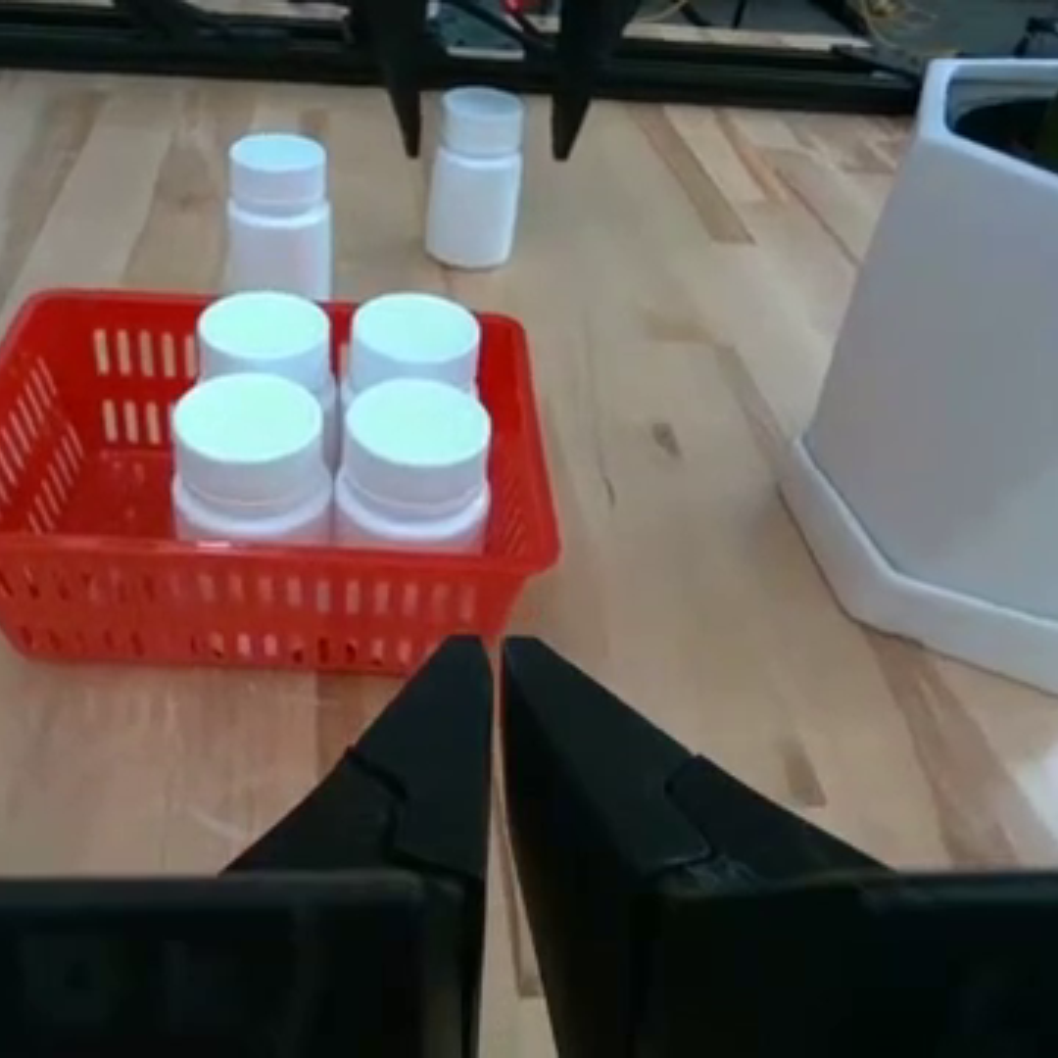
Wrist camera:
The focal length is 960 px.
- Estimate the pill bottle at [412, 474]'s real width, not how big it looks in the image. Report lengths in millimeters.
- 34 millimeters
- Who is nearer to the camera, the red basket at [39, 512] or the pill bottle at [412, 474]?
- The pill bottle
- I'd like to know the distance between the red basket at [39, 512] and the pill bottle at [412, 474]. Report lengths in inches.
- 4.9 inches
